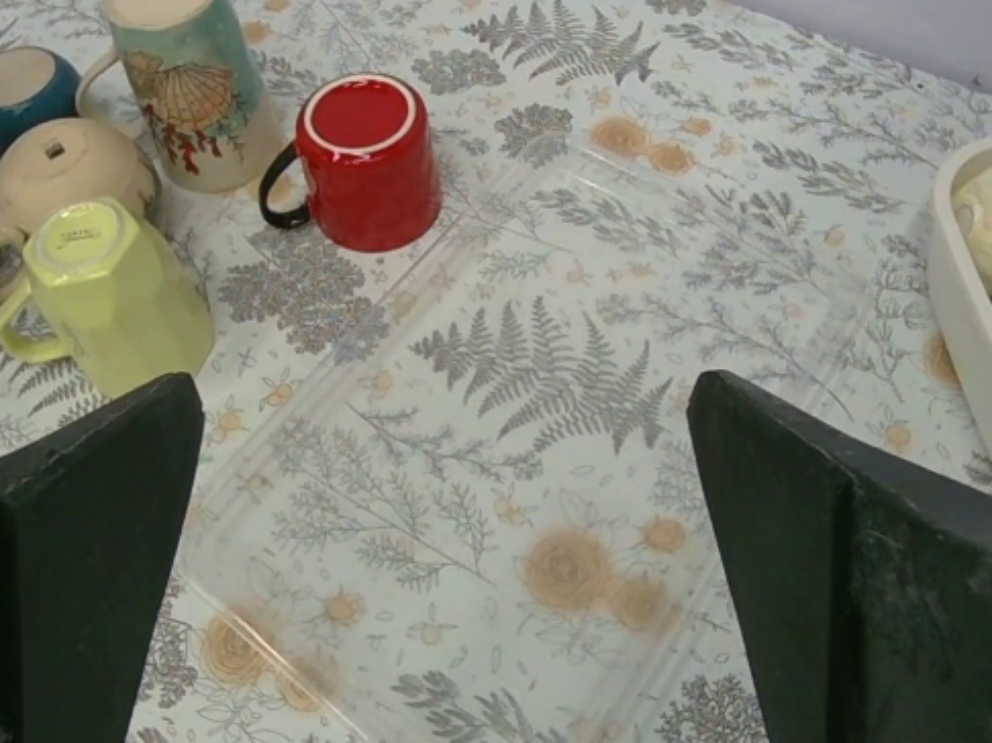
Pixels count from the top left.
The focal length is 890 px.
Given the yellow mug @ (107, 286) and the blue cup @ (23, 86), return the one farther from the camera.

The blue cup.

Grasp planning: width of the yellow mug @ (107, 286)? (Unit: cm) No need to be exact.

12 centimetres.

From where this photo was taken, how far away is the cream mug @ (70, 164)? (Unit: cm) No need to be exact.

53 centimetres.

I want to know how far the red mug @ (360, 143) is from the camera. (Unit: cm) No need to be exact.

53 centimetres.

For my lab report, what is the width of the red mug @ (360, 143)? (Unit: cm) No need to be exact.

10 centimetres.

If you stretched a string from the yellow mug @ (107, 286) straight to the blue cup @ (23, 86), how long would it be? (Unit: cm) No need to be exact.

24 centimetres.

